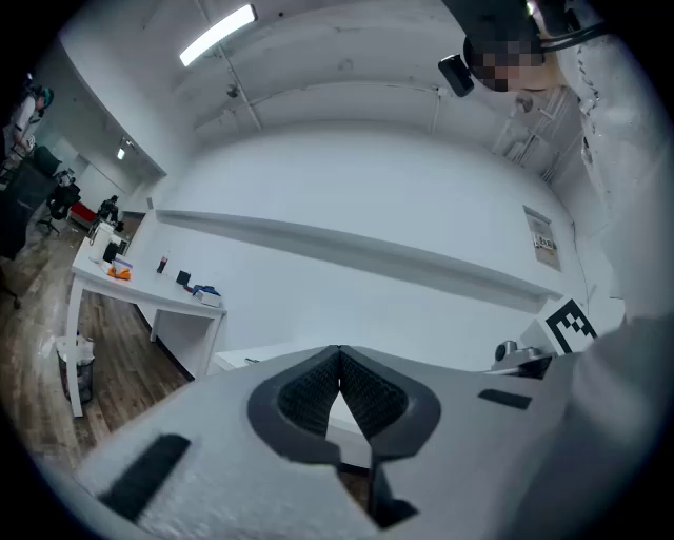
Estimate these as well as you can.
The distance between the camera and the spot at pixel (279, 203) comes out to 44.7 inches.
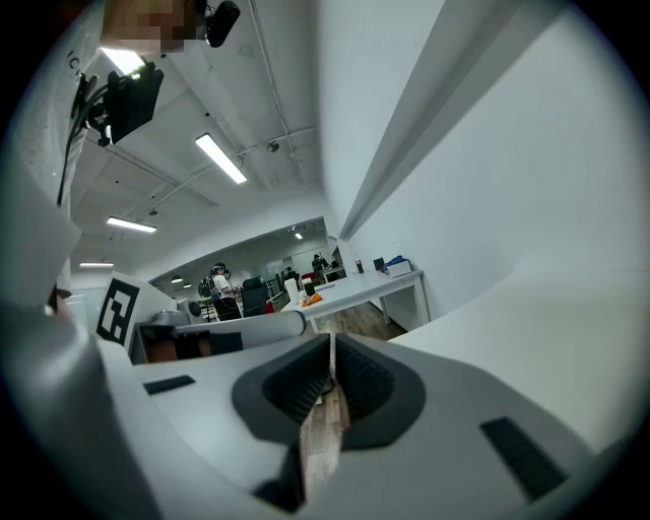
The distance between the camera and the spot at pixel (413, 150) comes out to 25.4 inches.
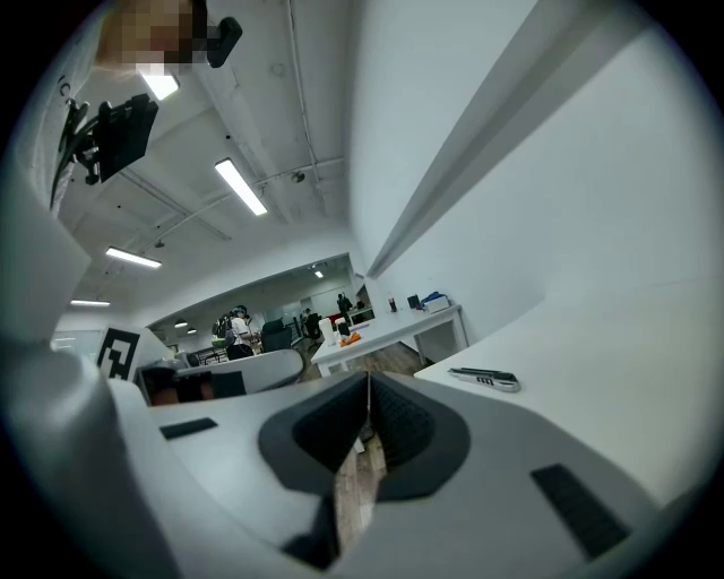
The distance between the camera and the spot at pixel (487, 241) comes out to 27.8 inches.
